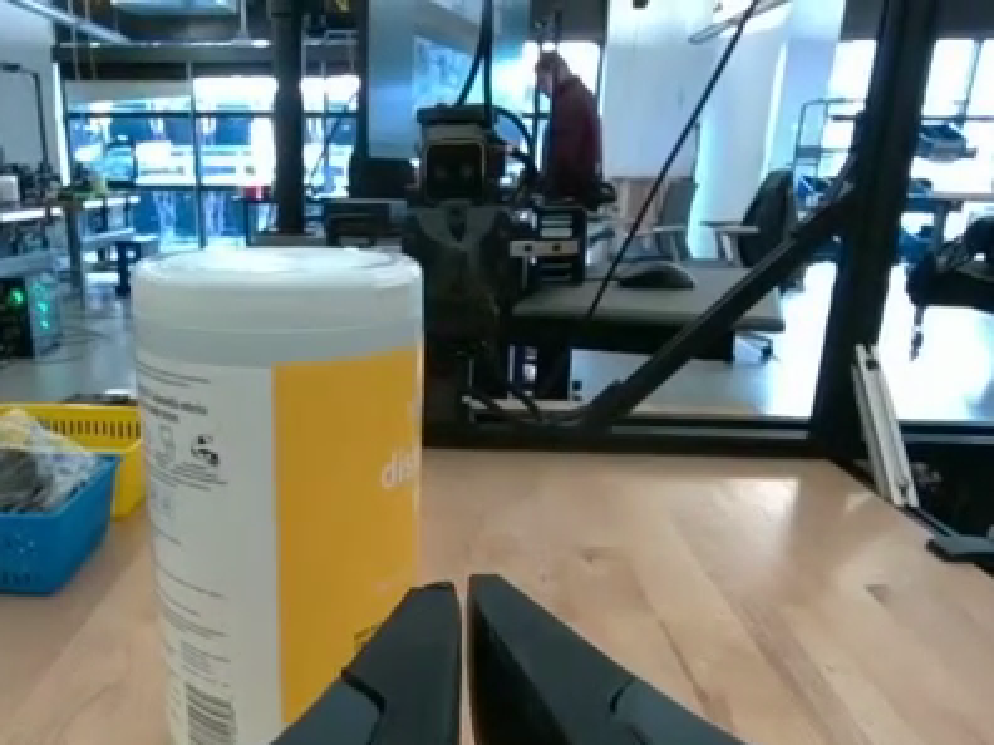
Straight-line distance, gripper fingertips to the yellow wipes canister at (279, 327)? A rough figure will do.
17 centimetres.
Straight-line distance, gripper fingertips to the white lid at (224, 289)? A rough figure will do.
17 centimetres.
